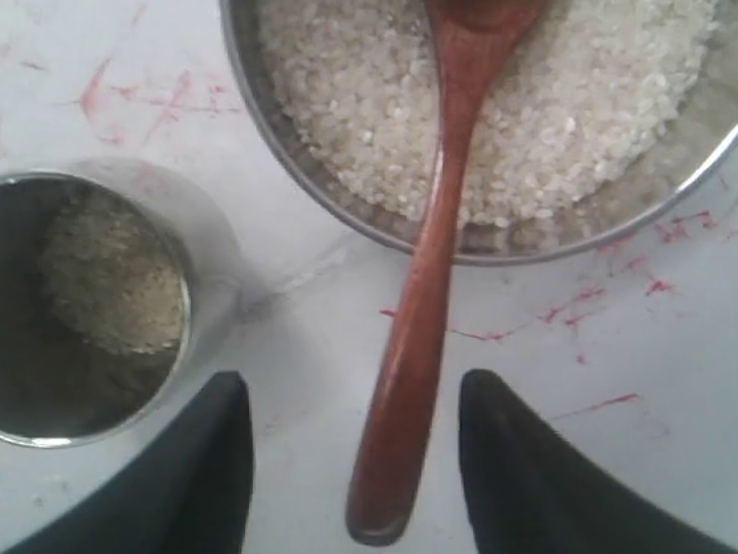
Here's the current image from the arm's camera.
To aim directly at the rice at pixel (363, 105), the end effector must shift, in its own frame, up.
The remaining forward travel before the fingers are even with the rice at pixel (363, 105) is 8 centimeters.
